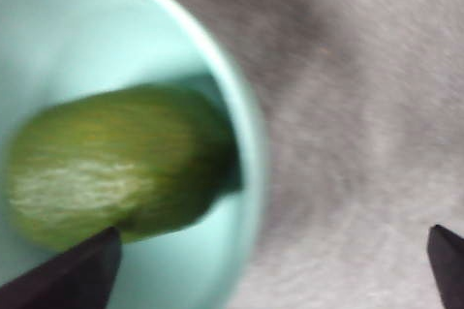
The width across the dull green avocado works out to 0.04 m.
